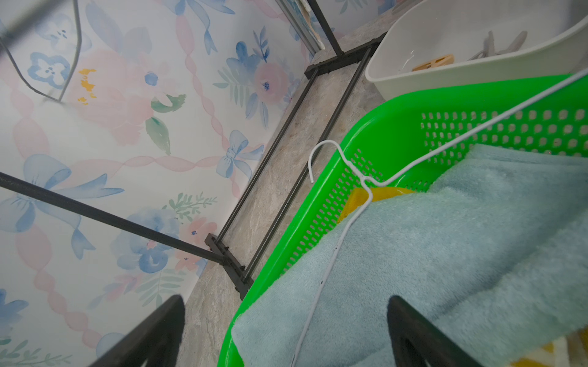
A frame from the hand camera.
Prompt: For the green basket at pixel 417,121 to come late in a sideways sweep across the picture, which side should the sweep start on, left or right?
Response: Left

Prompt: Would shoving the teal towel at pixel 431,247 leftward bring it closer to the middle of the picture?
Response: Yes

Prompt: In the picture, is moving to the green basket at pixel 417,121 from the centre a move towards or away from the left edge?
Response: Away from

